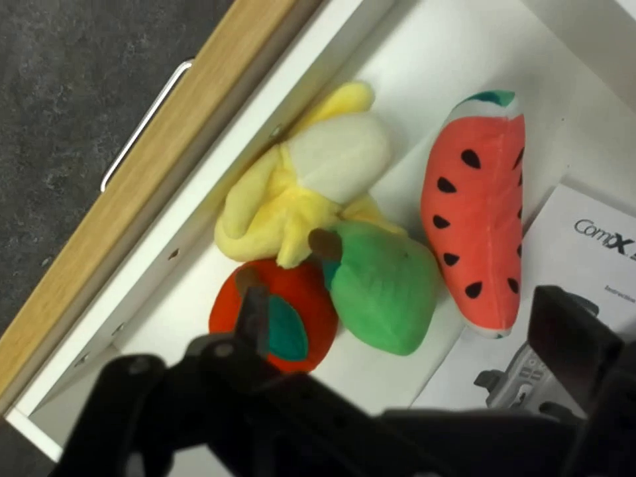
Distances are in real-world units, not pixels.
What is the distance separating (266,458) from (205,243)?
10.31 inches

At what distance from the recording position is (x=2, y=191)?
3.978 feet

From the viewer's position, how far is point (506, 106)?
22.2 centimetres

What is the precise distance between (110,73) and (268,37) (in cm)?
103.8

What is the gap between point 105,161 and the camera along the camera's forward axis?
1133 millimetres

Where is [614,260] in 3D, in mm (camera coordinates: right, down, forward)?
(173, 13, 291)

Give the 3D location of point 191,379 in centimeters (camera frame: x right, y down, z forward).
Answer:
(-2.9, 3.3, 11.1)

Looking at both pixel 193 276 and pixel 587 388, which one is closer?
pixel 587 388

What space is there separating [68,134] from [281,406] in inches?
48.24

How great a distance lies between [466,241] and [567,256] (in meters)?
0.079

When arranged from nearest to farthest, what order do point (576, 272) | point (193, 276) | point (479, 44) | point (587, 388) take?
point (587, 388)
point (479, 44)
point (576, 272)
point (193, 276)

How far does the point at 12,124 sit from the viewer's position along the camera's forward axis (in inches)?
45.32

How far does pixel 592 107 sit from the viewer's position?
274 millimetres

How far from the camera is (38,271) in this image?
1264 mm

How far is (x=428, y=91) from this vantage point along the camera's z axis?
288 millimetres

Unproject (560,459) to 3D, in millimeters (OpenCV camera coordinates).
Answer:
(42, 38, 85)

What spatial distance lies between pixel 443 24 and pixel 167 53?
2.932ft

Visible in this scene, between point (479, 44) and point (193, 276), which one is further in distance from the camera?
point (193, 276)

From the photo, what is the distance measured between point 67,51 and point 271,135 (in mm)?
1036

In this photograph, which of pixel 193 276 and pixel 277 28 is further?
pixel 193 276

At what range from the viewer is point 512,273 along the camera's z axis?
0.886 feet

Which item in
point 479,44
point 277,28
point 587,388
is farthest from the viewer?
point 479,44

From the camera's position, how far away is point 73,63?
1076 mm
